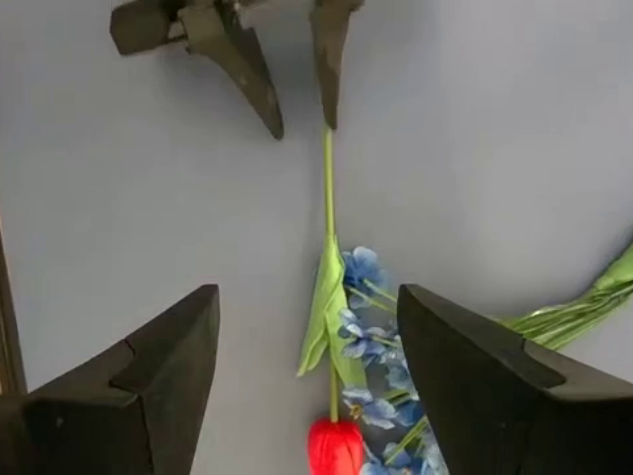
Checking: how far is the red tulip seen at (334,442) from my camera right now? 25 cm.
Q: distance between the blue sprig seen at (367,335) and the red tulip seen at (334,442)? 6 cm.
What depth does the camera see the point at (170,116) at? 29 cm.
From the camera's point of view, is the point at (42,32) more than 10 cm away? Reply YES or NO. YES.
